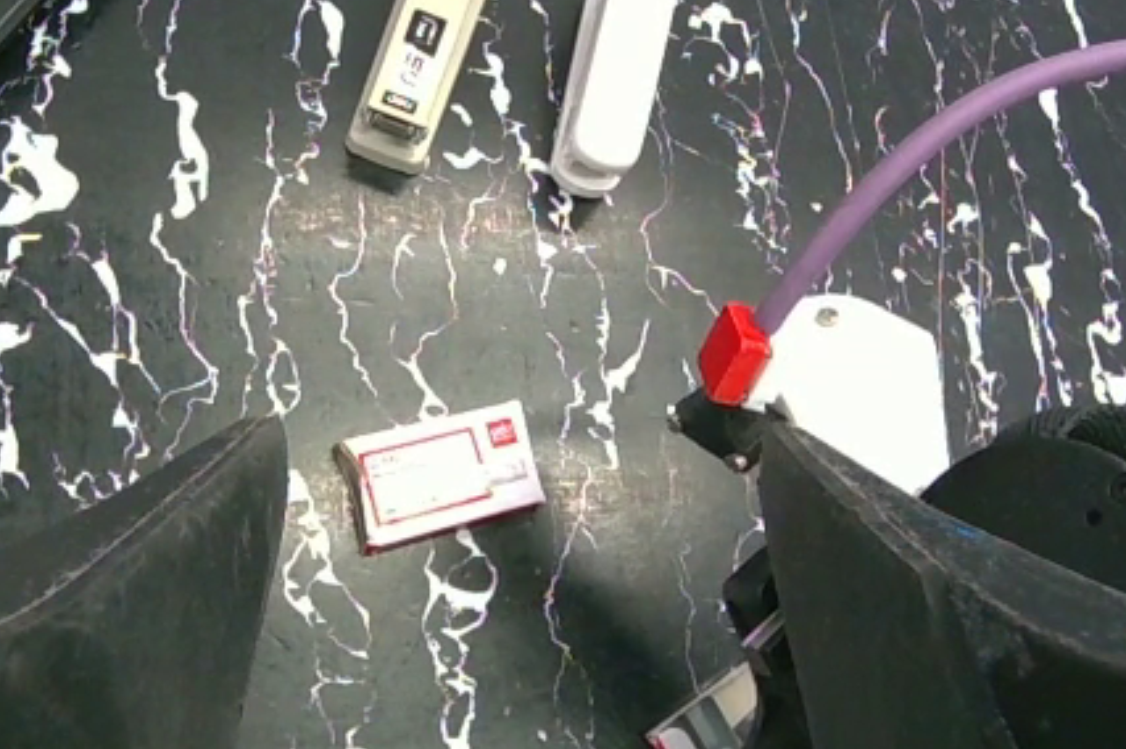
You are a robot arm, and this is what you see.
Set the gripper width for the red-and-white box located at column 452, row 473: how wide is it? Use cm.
3.8 centimeters
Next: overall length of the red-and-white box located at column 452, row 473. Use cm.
6.5 centimeters
